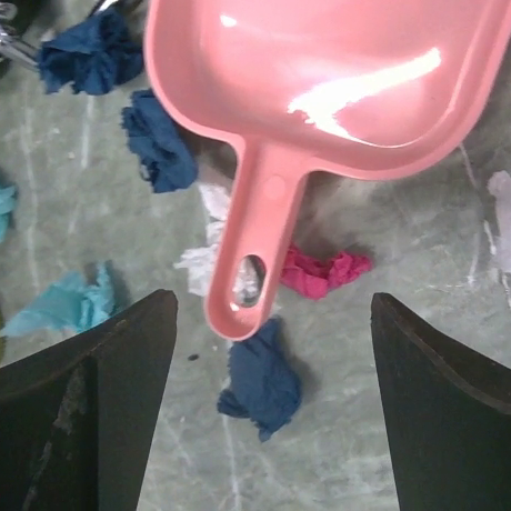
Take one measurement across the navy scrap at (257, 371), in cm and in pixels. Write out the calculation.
Physical size ≈ 4.4 cm
Edges: (229, 352), (300, 400)
Size in the image = √((300 - 229)² + (400 - 352)²) = 86 px
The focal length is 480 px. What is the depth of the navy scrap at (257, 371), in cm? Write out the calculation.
Distance = focal length × physical size / size in the image = 480 × 4.4 / 86 = 24.6 cm
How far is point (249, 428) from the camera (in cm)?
28.0
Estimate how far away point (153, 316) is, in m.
0.128
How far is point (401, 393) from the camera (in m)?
0.109
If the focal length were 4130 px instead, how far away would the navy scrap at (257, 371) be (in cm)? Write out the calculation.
Distance = focal length × physical size / size in the image = 4130 × 4.4 / 86 = 211.3 cm
